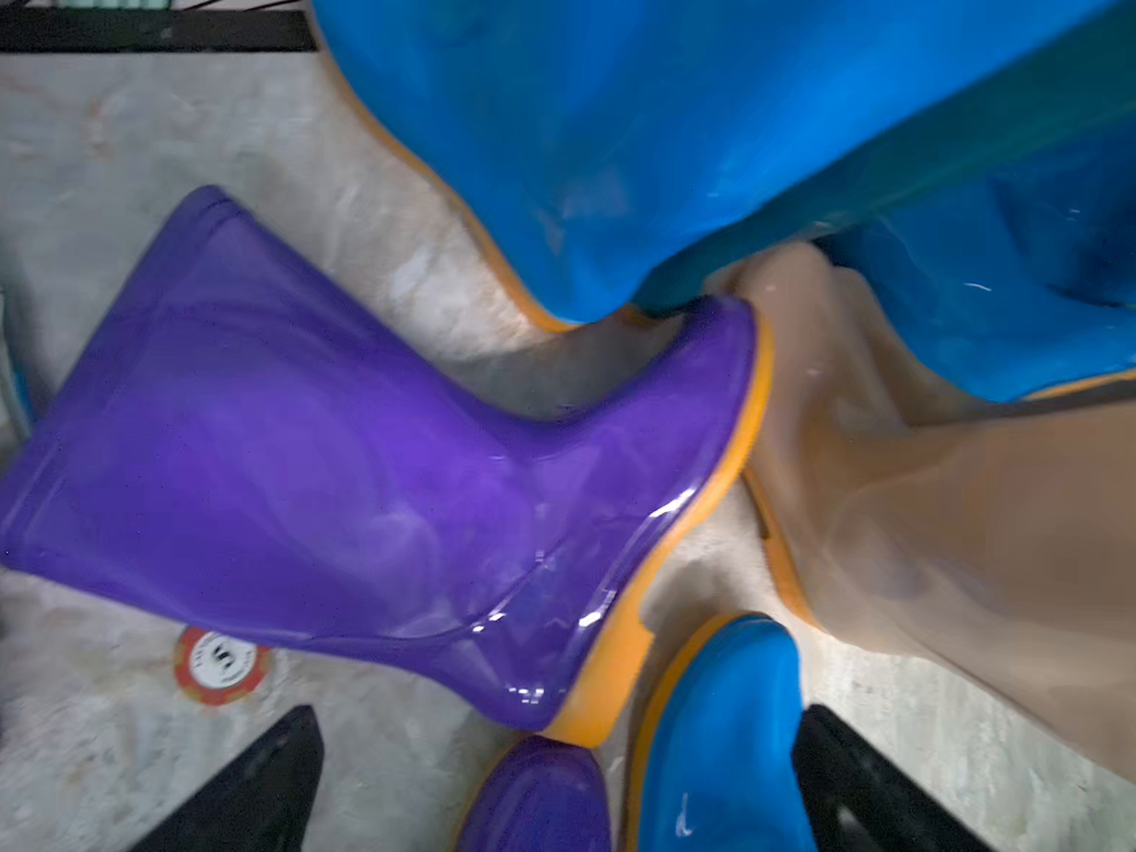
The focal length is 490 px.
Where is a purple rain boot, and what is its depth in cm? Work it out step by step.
Position in the image: (259, 479)
Endpoints: (89, 342), (685, 532)
Span in pixels = √((685 − 89)² + (532 − 342)²) = 626 px
Real span ≈ 26.9 cm
Depth = focal length × real span / span in pixels = 490 × 26.9 / 626 = 21.1 cm
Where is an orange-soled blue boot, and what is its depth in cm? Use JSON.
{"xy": [715, 800], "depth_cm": 24.7}
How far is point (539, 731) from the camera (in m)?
0.235
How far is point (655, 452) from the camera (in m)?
0.238
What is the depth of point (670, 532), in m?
0.237
